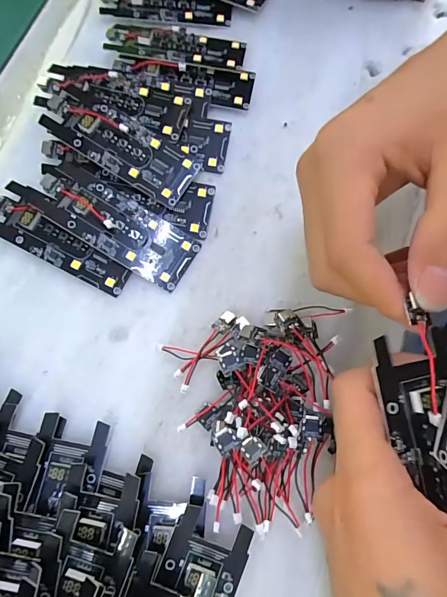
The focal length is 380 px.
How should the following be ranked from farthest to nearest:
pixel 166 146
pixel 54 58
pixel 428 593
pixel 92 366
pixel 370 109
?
pixel 54 58, pixel 166 146, pixel 92 366, pixel 370 109, pixel 428 593

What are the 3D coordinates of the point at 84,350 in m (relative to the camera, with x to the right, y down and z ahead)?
(-0.081, 0.030, 0.222)

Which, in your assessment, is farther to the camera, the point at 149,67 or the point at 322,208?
the point at 149,67

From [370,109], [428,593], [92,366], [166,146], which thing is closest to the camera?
[428,593]

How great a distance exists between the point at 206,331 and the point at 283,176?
0.117 metres

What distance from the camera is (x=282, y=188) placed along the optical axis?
10.06 inches

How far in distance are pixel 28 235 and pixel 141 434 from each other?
0.141 m

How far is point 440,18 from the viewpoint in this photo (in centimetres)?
30.6

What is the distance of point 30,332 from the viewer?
0.225 m

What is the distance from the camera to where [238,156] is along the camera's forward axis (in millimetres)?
265

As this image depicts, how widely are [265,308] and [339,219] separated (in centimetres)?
9.0

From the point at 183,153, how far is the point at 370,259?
0.514 feet

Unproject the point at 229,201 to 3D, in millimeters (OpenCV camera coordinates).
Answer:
(4, -63, 253)

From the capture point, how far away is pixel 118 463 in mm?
200

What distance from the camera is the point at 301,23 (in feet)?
1.011

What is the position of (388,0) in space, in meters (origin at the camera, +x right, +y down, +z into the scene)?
(0.130, -0.233, 0.309)

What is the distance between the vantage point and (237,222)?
249 millimetres

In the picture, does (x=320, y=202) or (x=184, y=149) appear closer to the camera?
(x=320, y=202)

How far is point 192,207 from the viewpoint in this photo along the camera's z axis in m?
0.249

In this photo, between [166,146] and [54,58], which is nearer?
[166,146]

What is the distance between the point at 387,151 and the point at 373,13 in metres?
0.240

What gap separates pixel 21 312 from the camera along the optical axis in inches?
9.01

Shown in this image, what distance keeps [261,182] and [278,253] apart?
0.053 meters
